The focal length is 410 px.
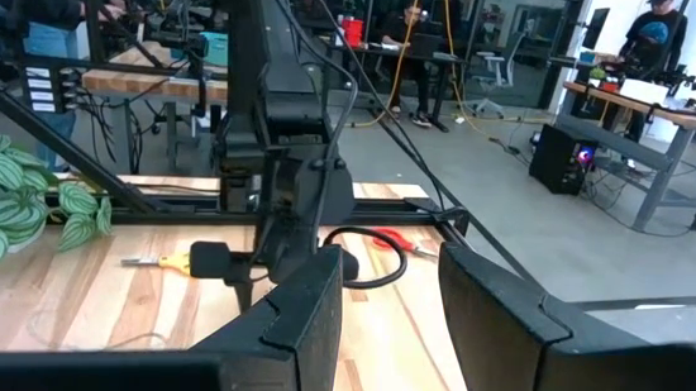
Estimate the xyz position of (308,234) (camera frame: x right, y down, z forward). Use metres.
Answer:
(-0.038, 0.037, 0.394)

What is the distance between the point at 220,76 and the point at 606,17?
4.16 m

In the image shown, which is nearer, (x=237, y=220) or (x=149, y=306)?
(x=149, y=306)

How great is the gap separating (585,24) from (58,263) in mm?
4973

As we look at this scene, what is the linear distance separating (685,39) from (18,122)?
464.9 centimetres

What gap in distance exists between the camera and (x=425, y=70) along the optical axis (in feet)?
15.63

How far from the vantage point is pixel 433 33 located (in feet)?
14.78

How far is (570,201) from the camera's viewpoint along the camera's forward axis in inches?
129.89

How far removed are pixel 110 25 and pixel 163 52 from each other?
20.6cm

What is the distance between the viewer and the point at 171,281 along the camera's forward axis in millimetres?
550

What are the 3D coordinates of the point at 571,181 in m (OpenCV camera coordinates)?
(1.869, -0.117, 3.390)

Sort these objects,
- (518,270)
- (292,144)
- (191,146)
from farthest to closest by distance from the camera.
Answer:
(191,146)
(518,270)
(292,144)

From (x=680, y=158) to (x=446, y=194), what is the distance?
1624mm

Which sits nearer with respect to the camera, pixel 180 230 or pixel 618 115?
pixel 180 230

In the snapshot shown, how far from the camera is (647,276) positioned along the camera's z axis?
2.38 m

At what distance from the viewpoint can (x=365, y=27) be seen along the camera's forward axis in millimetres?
4320

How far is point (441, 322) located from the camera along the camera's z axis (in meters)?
0.55

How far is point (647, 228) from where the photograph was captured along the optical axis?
2.99 m

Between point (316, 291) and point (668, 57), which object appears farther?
point (668, 57)

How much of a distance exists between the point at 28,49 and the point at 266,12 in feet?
5.17

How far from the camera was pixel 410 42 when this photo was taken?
4285mm

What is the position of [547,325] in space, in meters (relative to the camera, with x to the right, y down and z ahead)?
(0.032, 0.021, 0.065)

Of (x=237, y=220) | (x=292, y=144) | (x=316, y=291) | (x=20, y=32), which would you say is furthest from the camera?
(x=20, y=32)
